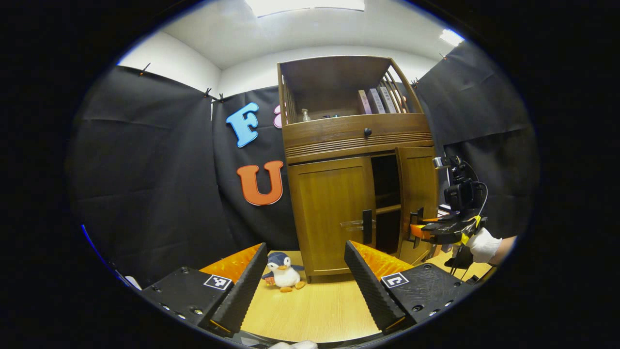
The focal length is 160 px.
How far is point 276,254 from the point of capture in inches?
19.89

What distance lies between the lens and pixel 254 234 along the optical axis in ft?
3.083

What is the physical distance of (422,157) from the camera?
389 millimetres

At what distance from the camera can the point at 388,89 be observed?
61.2cm

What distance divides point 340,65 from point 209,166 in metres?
0.961

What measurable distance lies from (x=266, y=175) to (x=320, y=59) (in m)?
0.782

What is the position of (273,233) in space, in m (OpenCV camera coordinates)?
(-0.226, 0.423, 0.933)

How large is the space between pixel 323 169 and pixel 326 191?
2.88 inches

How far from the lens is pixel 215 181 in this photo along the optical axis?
0.861 metres

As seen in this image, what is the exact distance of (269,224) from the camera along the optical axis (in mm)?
930

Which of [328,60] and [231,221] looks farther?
[231,221]

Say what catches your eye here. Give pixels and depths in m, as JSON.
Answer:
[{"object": "shoe cabinet", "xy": [356, 146], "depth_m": 0.444}]

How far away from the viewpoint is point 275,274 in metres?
0.485

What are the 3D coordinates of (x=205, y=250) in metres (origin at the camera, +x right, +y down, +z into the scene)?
(-0.578, 0.471, 0.641)

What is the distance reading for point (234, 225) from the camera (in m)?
0.935

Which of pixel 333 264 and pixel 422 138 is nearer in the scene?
pixel 422 138

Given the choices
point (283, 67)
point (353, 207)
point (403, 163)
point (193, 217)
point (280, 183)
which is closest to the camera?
point (403, 163)

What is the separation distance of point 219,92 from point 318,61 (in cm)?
126.5
